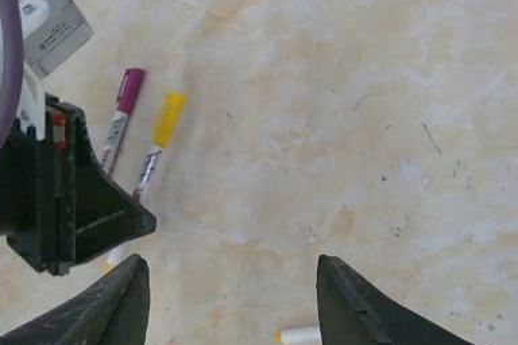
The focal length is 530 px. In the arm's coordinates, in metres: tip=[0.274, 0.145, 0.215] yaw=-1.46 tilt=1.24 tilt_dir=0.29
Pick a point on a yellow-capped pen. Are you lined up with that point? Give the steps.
Yellow-capped pen: at (174, 100)
Spot straight below the gripper: (390, 323)
Error right in the picture ≈ -0.159 m
Error up in the picture ≈ 0.184 m
Picture right, in the arm's axes = (cos(yaw), sin(yaw)) = (cos(-1.46), sin(-1.46)) = (0.111, -0.994)
Picture up, in the arm's axes = (-sin(yaw), cos(yaw)) = (0.994, 0.111)
Move = error right * picture right + error up * picture up = -0.159 * (0.111, -0.994) + 0.184 * (0.994, 0.111) = (0.165, 0.178) m
Target = tip + move = (0.274, 0.145) + (0.165, 0.178) = (0.439, 0.323) m
Distance to move = sqrt(0.165^2 + 0.178^2) = 0.243 m
Lined up (within 0.02 m)? 0.243 >= 0.02, so no
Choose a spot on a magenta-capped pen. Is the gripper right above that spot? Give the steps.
Magenta-capped pen: at (132, 80)
Spot straight below the gripper: (390, 323)
Error right in the picture ≈ -0.198 m
Error up in the picture ≈ 0.209 m
Picture right, in the arm's axes = (cos(yaw), sin(yaw)) = (cos(-1.46), sin(-1.46)) = (0.111, -0.994)
Picture up, in the arm's axes = (-sin(yaw), cos(yaw)) = (0.994, 0.111)
Move = error right * picture right + error up * picture up = -0.198 * (0.111, -0.994) + 0.209 * (0.994, 0.111) = (0.186, 0.220) m
Target = tip + move = (0.274, 0.145) + (0.186, 0.220) = (0.460, 0.365) m
Distance to move = sqrt(0.186^2 + 0.220^2) = 0.288 m
Lined up (within 0.02 m)? 0.288 >= 0.02, so no
